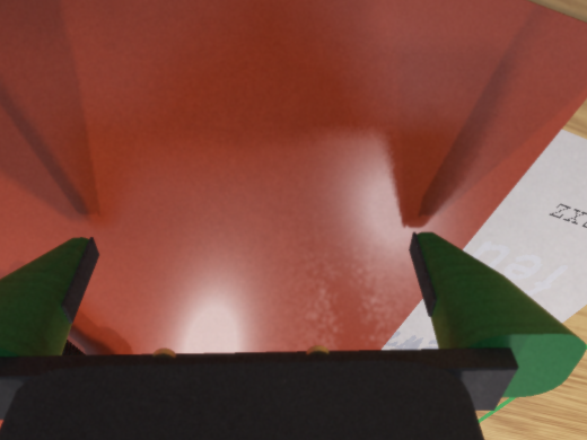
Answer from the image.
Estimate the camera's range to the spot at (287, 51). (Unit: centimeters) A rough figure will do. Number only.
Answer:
12
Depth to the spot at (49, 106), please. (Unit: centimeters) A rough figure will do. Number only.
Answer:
13
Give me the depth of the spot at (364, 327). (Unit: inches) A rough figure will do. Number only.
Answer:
8
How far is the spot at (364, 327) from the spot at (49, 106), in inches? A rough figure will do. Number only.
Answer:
6
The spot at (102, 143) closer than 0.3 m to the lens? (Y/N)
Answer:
Y
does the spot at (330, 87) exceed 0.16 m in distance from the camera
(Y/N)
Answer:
N
